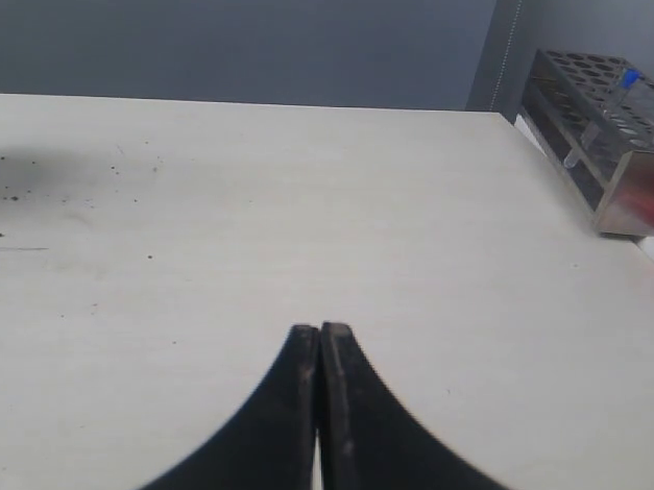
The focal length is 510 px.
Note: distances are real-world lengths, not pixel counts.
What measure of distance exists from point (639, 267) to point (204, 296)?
1.234 feet

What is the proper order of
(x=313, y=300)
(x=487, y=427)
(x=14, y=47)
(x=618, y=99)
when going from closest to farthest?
(x=487, y=427) → (x=313, y=300) → (x=618, y=99) → (x=14, y=47)

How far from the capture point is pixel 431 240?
1.527 feet

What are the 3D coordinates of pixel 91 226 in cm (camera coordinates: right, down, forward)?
(-19.7, -1.5, 43.1)

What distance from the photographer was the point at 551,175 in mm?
587

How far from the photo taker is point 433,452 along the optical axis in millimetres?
70

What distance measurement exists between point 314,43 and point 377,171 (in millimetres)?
421

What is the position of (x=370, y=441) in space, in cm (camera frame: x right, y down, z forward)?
(0.6, 2.7, 7.2)

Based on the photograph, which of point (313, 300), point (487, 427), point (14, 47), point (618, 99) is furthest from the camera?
point (14, 47)

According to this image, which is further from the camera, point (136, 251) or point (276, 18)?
point (276, 18)

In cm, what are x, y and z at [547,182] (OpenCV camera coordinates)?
(24.4, -6.9, 57.2)

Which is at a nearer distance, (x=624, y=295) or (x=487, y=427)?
(x=487, y=427)

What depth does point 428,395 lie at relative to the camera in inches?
13.06

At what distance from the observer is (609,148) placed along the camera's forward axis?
0.477 metres

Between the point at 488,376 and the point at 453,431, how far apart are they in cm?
5.3

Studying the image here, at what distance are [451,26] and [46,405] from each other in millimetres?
840

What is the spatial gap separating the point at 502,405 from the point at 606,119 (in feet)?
1.024

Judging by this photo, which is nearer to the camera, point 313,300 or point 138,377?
point 138,377

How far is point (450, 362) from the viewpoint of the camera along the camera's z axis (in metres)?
0.355

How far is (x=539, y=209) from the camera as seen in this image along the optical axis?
0.526 m

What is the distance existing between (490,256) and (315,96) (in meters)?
0.577

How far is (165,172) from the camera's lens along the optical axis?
1.680ft

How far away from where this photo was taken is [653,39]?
919 millimetres
